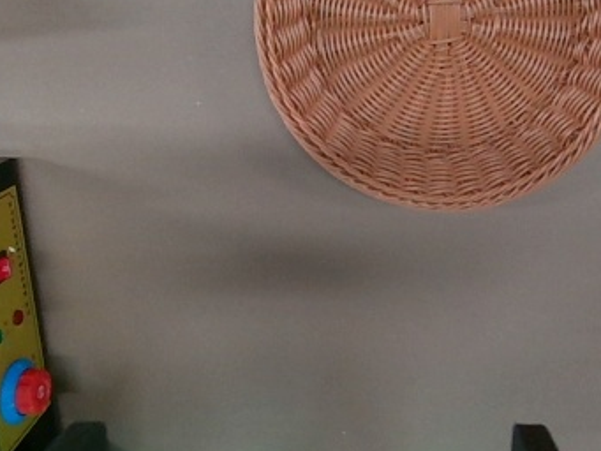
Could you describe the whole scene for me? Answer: A reddish-brown woven basket sits at the top right of a plain grey surface. At the left edge, part of a yellow panel with a black border is visible, with a red knob on a blue ring. Small dark shapes poke in along the bottom edge, and most of the surface is bare.
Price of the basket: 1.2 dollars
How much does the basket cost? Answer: 1.2 dollars
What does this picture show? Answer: It shows a woven basket on a grey surface, with part of a yellow panel with red and blue parts at the left edge.
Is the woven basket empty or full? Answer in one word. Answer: Empty
How far off is the basket seen at [453, 2] from the hand's fingertips in inches? Reply in plain English. Answer: Around 17.7 in, I'd say.
